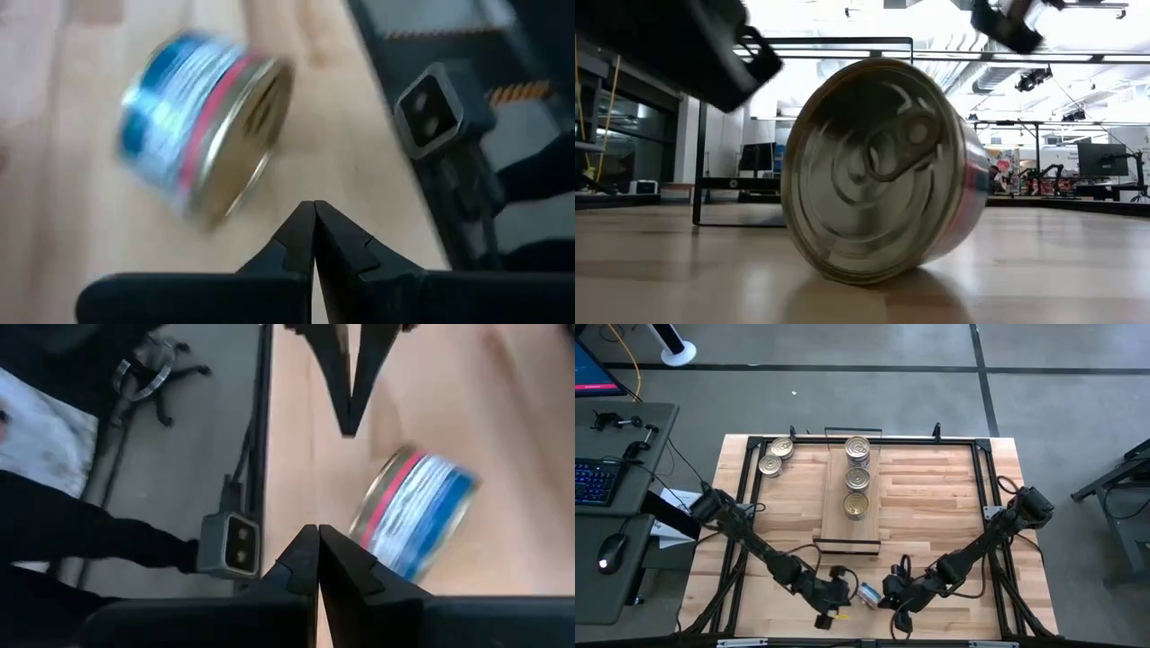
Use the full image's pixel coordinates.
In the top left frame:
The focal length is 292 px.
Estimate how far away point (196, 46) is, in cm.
11.0
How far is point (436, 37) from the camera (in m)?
0.261
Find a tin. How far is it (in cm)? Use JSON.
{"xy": [207, 126], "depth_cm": 9.8}
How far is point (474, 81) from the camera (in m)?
0.169
